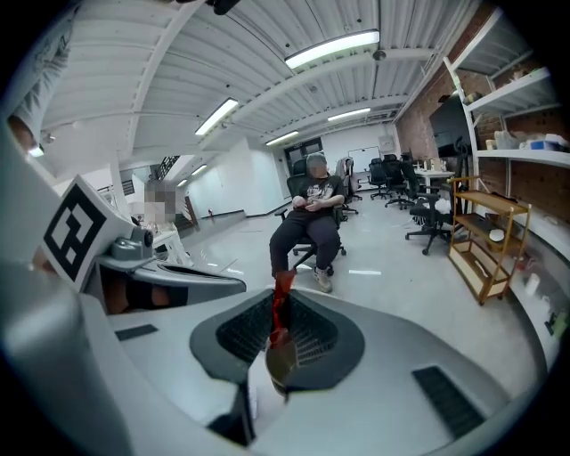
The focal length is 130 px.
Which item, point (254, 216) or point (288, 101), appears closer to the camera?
point (288, 101)

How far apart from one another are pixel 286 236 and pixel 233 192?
4.56 meters

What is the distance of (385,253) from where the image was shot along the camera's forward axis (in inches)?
50.83

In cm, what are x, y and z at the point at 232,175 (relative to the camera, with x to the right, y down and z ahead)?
(-197.2, -182.8, 474.0)

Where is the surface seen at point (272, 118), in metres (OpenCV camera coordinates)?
(-0.316, -3.009, 3.251)

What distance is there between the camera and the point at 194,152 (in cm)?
332.3

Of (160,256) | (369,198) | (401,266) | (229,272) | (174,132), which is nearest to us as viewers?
(401,266)

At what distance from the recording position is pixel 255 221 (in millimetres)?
4316

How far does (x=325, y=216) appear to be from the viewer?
1.17 meters

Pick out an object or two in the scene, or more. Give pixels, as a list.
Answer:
- tea bag (277, 313)

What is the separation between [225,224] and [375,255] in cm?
431.6

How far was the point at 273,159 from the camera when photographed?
16.843 ft

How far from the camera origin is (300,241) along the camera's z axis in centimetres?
121.0

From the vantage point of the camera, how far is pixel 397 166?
2.33 m

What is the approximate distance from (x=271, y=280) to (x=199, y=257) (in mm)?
1887

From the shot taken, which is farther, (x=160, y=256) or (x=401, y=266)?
(x=160, y=256)

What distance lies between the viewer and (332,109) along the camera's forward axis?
10.099 ft

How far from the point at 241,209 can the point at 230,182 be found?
1.18m
